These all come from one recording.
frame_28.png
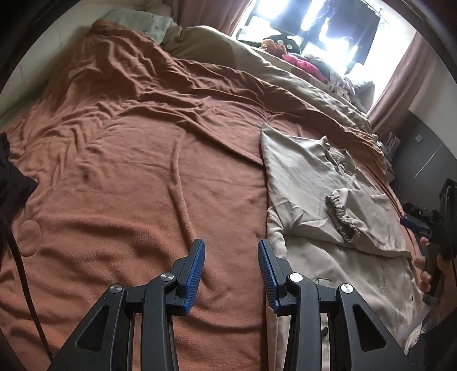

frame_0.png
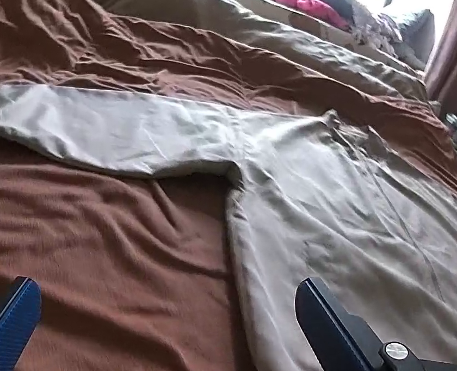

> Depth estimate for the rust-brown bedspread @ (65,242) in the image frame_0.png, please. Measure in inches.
It's roughly 10.3 inches from the lens.
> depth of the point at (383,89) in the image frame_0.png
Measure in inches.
About 44.5 inches from the camera.
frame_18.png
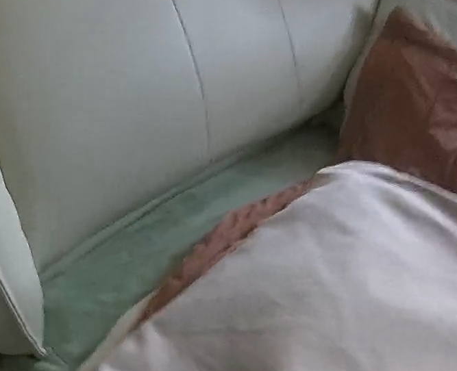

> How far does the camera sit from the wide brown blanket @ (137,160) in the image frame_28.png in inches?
I'd estimate 9.5 inches.
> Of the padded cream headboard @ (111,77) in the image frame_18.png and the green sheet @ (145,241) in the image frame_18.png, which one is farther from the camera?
It would be the green sheet.
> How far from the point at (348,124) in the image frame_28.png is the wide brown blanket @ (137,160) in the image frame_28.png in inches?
41.9 inches
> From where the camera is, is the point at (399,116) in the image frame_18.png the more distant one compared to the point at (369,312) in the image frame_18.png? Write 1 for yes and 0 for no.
1
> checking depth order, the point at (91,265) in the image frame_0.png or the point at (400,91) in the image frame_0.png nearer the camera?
The point at (91,265) in the image frame_0.png is closer.
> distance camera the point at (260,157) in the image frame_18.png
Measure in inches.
The camera is 25.4 inches from the point at (260,157) in the image frame_18.png.
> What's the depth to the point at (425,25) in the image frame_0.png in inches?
It's roughly 72.6 inches from the lens.
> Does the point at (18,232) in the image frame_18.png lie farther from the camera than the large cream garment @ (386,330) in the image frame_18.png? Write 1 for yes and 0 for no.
1
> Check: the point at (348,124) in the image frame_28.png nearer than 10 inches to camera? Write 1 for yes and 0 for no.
0
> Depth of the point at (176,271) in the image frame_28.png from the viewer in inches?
It's about 3.2 inches away.
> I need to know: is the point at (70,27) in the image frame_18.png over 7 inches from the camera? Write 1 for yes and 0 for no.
1
